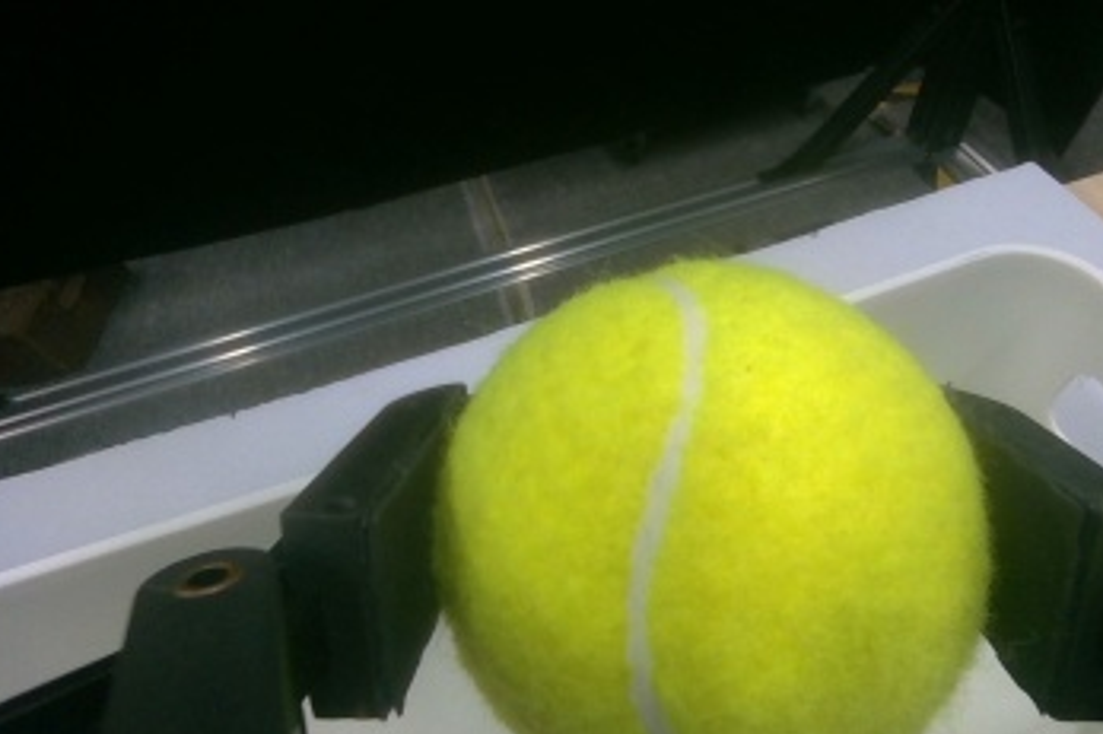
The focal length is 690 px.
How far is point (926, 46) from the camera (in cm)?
120.3
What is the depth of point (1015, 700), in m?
0.185
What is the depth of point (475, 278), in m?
1.189
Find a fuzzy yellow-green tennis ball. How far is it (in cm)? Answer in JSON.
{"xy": [713, 525], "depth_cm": 6.4}
